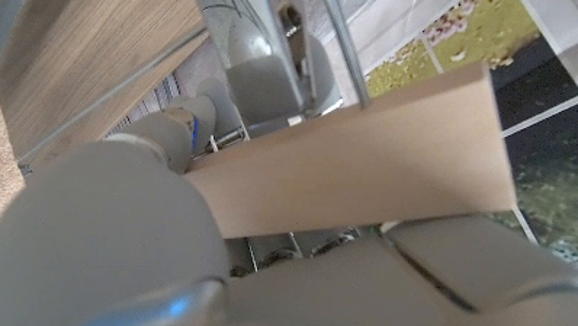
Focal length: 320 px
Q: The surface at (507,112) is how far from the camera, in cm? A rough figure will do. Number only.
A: 33
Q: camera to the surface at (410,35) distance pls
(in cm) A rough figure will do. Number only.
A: 38
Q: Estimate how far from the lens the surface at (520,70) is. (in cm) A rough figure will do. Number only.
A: 33
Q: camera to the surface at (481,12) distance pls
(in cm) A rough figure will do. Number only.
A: 34
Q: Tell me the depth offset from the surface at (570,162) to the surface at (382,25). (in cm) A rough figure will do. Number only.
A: 9
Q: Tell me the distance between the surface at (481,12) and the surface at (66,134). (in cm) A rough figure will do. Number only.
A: 63
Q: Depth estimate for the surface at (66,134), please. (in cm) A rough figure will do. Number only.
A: 54
